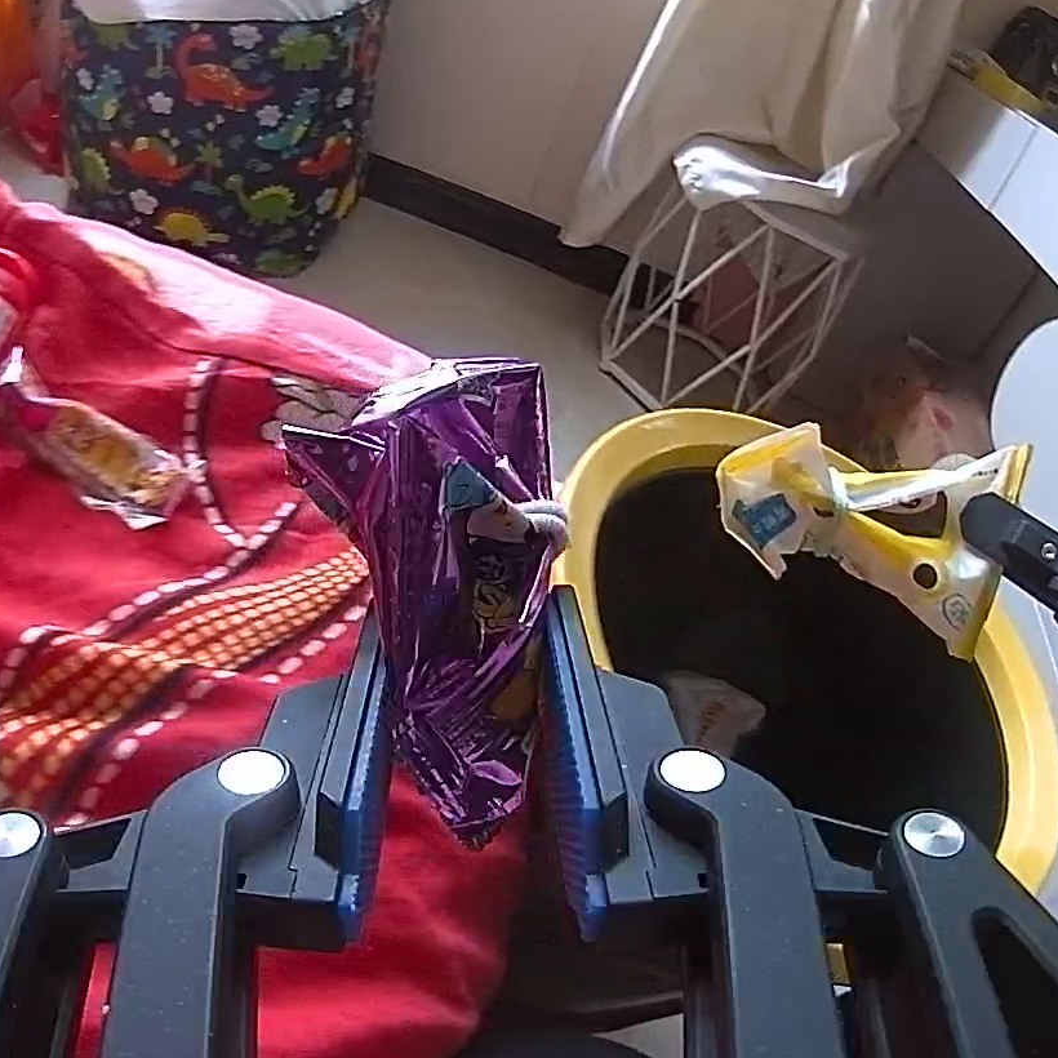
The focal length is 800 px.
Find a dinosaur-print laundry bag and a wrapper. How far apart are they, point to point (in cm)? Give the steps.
Dinosaur-print laundry bag: at (221, 141), depth ≈ 105.9 cm
Wrapper: at (436, 479), depth ≈ 10.5 cm
Gap across the image ≈ 55.1 cm
Depth gap = 105.9 - 10.5 = 95.4 cm
Straight-line distance = sqrt(gap across the image^2 + depth gap^2) = sqrt(55.1^2 + 95.4^2) = 110.2 cm
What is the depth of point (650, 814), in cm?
7.4
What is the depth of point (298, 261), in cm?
128.3
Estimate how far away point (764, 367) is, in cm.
133.3
